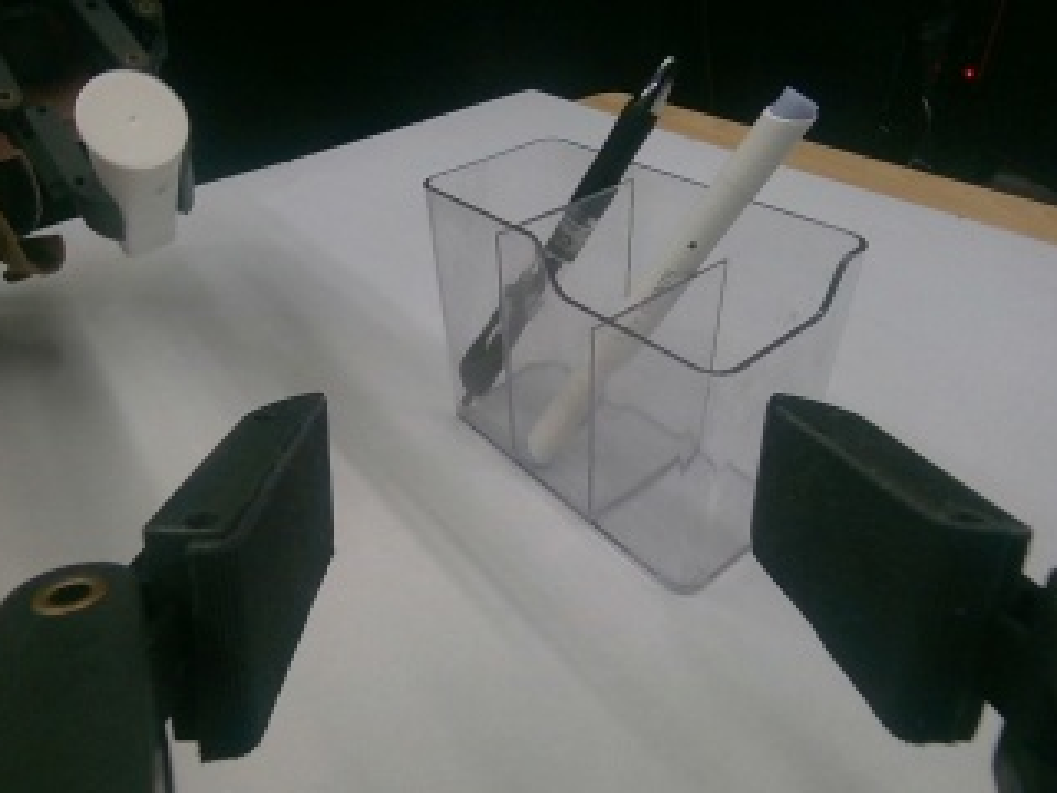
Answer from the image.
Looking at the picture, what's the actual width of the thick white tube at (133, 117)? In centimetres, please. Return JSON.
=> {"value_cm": 2.5}
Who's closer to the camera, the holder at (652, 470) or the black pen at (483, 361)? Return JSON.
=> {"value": "holder"}
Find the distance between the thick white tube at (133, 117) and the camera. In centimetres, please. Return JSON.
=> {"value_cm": 18.8}
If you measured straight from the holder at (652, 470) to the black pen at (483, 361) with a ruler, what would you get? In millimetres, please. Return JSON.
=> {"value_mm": 79}
